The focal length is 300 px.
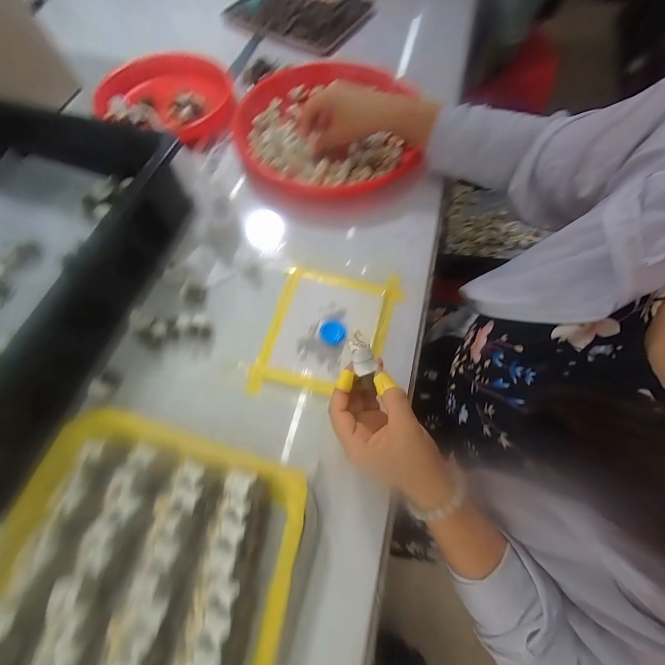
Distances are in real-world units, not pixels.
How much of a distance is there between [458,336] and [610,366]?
0.803ft

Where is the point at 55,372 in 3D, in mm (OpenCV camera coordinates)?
(-284, 41, 303)

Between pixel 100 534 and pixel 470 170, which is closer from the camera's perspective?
pixel 100 534

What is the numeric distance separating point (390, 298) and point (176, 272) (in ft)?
0.873

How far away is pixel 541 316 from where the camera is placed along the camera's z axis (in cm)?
24.8

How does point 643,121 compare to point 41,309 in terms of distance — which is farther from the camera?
point 41,309

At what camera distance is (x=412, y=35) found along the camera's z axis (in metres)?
0.778

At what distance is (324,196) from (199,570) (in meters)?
0.436

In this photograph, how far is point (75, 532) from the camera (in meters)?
0.254

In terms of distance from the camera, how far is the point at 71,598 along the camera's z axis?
236mm

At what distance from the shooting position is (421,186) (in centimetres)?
42.3

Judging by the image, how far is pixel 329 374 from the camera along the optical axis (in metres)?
0.333

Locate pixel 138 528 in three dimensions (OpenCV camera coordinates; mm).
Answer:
(-167, 169, 254)

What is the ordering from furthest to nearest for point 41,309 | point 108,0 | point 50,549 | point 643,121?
point 108,0
point 41,309
point 50,549
point 643,121

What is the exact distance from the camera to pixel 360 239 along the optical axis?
42.7cm

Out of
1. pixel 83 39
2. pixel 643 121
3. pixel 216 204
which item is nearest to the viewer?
pixel 643 121

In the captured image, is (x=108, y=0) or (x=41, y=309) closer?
(x=41, y=309)

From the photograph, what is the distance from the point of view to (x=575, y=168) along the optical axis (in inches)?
11.21

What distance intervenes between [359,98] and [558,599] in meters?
0.553

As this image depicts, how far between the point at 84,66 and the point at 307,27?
0.434 metres

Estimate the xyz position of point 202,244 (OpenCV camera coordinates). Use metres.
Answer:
(-0.168, -0.114, 0.385)

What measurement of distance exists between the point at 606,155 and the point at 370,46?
71.3 centimetres

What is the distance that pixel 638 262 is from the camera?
17.4 cm
